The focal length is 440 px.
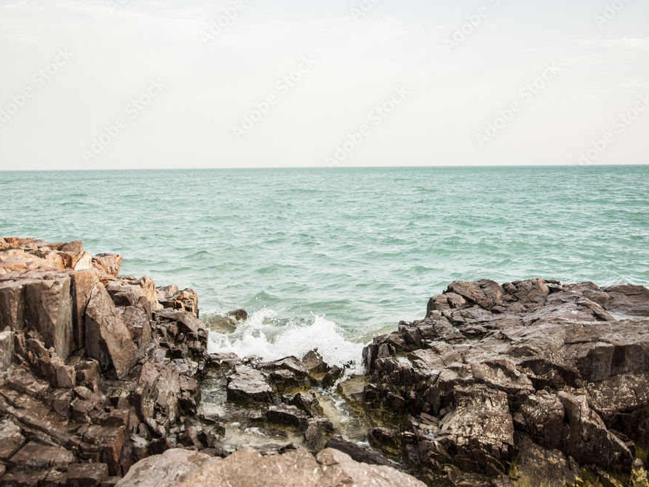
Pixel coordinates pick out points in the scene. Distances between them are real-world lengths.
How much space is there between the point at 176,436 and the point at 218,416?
3.28 feet

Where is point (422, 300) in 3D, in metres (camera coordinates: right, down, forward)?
(3.68, 2.15, 16.90)

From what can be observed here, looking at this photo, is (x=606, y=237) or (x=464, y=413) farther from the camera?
(x=606, y=237)

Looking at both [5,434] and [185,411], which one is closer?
[5,434]

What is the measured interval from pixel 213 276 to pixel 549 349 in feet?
48.9

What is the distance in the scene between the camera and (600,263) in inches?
840

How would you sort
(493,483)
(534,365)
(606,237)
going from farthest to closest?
(606,237) → (534,365) → (493,483)

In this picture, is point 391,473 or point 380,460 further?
point 380,460

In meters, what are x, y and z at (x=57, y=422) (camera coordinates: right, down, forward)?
(-4.43, 2.97, 7.30)

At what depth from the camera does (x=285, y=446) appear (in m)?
7.80

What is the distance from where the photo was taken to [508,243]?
84.9 feet

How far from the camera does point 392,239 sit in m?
27.9

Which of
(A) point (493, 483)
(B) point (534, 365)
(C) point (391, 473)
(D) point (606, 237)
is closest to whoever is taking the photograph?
(C) point (391, 473)

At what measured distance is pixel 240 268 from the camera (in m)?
21.7

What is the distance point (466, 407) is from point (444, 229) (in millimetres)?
24214

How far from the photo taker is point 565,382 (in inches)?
322

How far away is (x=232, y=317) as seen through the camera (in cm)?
1515

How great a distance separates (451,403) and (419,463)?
129 centimetres

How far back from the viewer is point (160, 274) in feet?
66.0

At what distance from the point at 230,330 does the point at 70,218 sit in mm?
28026

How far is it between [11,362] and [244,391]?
440 cm

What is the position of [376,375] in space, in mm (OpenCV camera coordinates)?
(1206, 3061, 10358)

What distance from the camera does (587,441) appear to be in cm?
728
